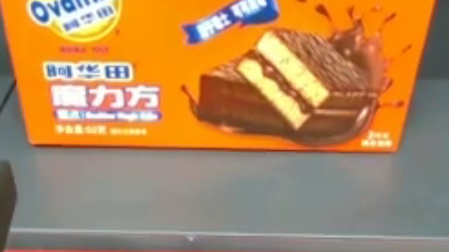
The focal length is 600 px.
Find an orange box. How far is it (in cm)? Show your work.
Pixel: (218, 21)
Edges: (4, 20), (428, 27)
Size in the image = √((428 - 4)² + (27 - 20)²) = 424 px
Actual size ≈ 17.0 cm
Distance = focal length × actual size / size in the image = 600 × 17.0 / 424 = 24.1 cm
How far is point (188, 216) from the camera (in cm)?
24.4
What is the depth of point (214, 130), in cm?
27.1
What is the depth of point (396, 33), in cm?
23.9
